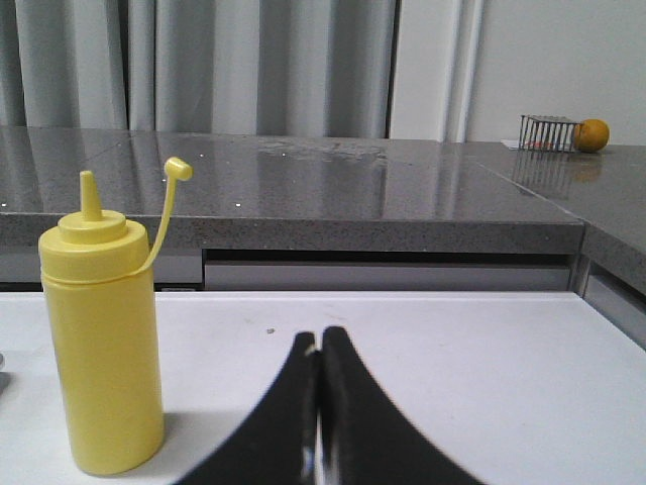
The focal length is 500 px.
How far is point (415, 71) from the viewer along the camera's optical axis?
1.128 m

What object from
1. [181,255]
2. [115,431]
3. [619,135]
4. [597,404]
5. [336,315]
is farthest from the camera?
[619,135]

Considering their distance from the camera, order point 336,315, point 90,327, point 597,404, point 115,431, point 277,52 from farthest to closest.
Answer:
point 277,52 > point 336,315 > point 597,404 > point 115,431 > point 90,327

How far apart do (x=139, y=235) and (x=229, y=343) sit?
8.64 inches

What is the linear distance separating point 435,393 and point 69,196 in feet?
1.596

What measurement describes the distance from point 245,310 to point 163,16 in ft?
2.467

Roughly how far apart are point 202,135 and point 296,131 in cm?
22.5

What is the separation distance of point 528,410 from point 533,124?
828 mm

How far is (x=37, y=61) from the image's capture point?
3.457 feet

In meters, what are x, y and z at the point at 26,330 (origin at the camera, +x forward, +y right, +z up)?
(0.503, -0.294, -0.100)

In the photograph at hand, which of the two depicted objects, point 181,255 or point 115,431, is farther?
point 181,255

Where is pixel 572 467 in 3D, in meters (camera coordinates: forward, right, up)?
(0.356, 0.180, -0.168)

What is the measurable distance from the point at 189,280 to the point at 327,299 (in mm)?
172

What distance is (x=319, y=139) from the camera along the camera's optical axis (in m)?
1.076

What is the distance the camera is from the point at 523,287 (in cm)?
62.8

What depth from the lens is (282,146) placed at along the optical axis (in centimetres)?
99.3

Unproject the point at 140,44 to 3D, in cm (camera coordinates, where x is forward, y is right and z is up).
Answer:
(105.0, -37.6, 38.9)

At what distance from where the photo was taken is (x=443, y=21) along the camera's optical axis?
1093 mm

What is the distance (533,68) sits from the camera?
113.8 cm

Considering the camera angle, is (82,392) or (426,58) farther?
(426,58)

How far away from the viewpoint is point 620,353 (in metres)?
0.502

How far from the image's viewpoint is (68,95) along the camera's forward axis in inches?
43.66

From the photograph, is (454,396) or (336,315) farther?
(336,315)
